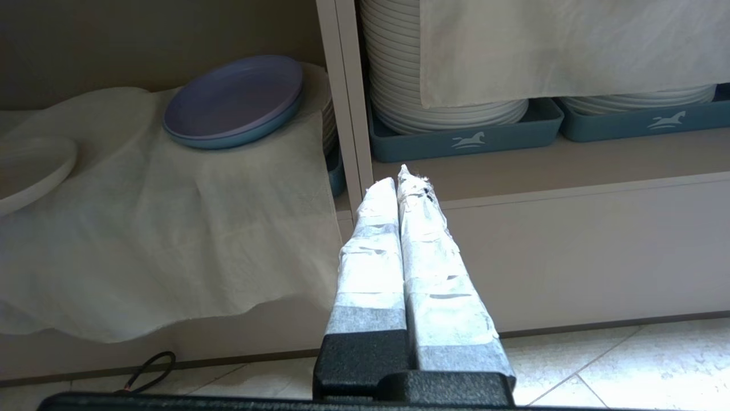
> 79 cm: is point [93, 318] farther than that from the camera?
no
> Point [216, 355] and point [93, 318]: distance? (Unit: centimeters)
about 22.9 cm
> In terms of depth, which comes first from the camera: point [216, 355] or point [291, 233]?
point [291, 233]
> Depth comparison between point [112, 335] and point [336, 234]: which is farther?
point [112, 335]
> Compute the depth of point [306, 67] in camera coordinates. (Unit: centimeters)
about 55.6 cm
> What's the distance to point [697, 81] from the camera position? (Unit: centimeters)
about 45.1 cm
